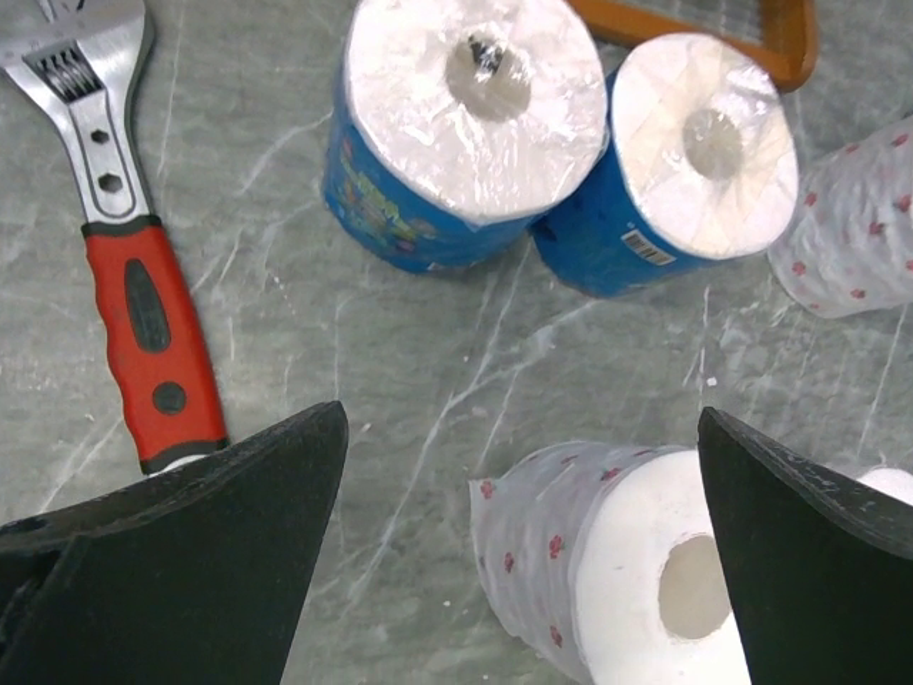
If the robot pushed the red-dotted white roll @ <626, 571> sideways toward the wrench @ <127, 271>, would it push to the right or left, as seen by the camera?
Left
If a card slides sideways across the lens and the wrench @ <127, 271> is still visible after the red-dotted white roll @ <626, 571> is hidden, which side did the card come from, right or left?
Right
